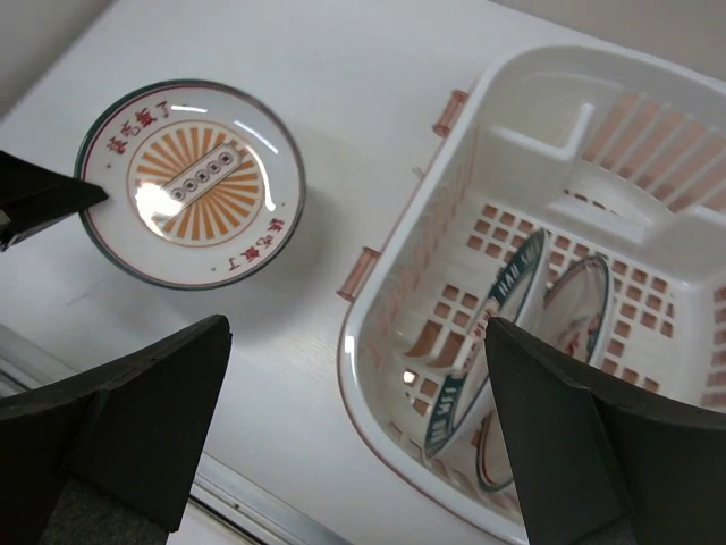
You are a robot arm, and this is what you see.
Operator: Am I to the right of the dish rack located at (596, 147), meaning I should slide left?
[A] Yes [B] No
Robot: B
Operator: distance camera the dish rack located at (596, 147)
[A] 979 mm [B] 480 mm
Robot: B
